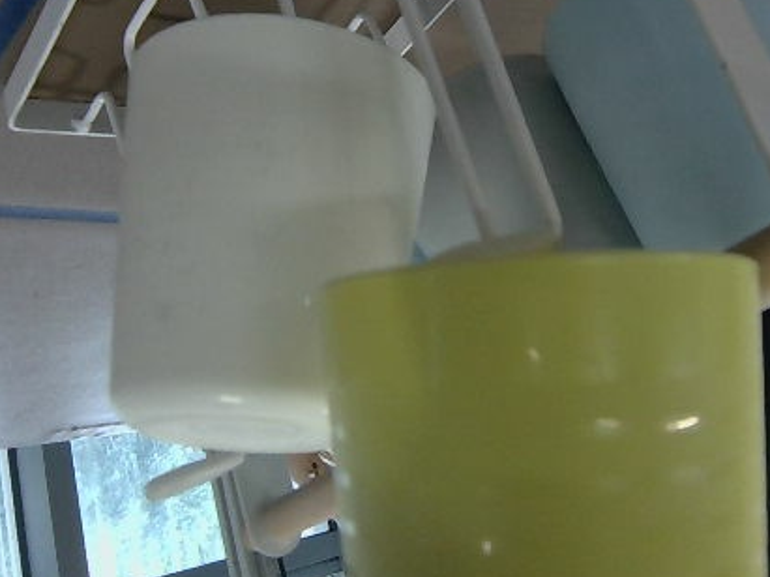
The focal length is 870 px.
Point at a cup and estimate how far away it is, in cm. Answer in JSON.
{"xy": [547, 416], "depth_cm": 8.6}
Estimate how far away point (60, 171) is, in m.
0.371
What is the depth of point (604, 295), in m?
0.087
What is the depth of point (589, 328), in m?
0.087
